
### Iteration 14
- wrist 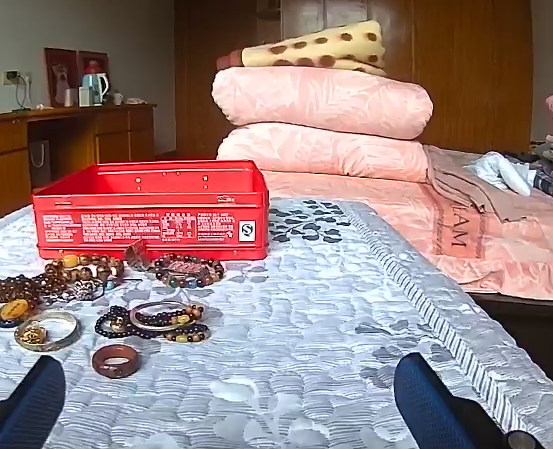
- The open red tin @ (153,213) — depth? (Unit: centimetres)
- 37.6 centimetres

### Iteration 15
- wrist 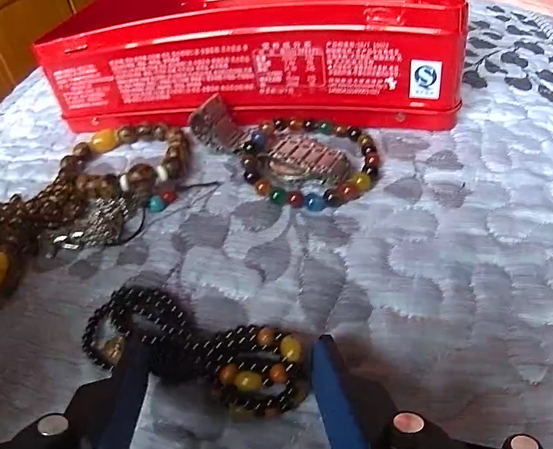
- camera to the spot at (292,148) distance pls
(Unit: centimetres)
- 18.8 centimetres
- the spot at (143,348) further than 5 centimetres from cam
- yes
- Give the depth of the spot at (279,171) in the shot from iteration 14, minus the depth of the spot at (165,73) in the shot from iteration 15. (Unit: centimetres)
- 98.9 centimetres

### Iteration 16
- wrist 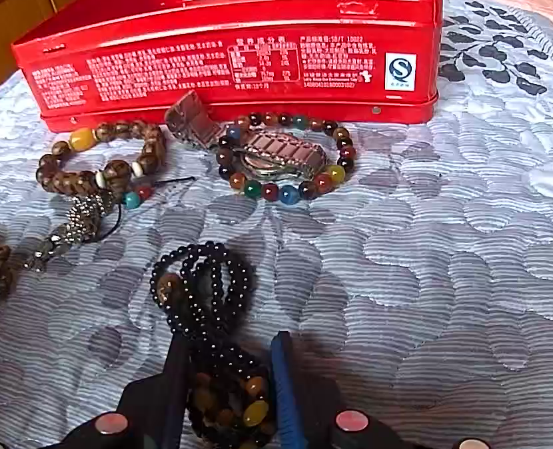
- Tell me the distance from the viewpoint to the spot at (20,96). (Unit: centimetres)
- 29.7 centimetres
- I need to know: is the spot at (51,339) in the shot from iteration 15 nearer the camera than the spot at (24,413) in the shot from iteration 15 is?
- no

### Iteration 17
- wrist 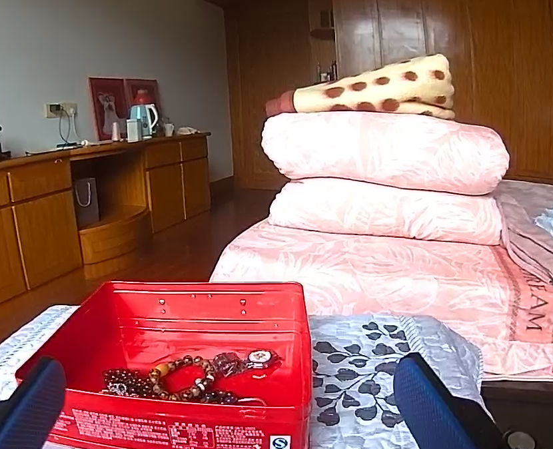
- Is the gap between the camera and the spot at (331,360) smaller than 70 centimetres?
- yes
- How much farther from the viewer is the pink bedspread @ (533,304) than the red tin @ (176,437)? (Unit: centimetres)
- 44.5 centimetres
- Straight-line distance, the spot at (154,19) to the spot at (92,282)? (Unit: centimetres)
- 230.2 centimetres
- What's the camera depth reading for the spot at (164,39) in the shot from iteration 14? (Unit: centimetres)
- 394.2 centimetres
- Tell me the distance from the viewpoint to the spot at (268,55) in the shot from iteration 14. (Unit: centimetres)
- 117.8 centimetres
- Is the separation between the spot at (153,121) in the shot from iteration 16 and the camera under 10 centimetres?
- no
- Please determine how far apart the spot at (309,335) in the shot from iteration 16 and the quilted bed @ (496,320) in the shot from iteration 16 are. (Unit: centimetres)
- 6.5 centimetres
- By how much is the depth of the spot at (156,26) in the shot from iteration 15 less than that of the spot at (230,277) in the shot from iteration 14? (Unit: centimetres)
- 18.3 centimetres
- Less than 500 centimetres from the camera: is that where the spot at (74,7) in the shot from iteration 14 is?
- yes
